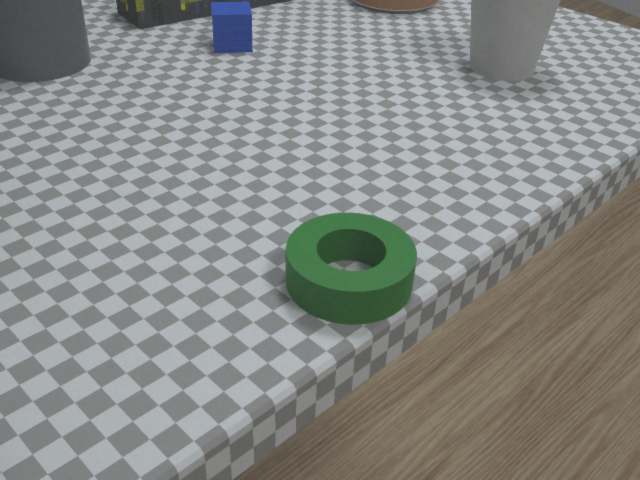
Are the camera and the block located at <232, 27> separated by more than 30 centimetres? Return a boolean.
true

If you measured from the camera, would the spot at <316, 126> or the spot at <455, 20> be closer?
the spot at <316, 126>

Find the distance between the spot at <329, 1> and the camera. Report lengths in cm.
66.8 centimetres

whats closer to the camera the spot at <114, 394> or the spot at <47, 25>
the spot at <114, 394>

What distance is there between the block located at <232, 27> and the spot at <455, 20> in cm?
21.0 centimetres

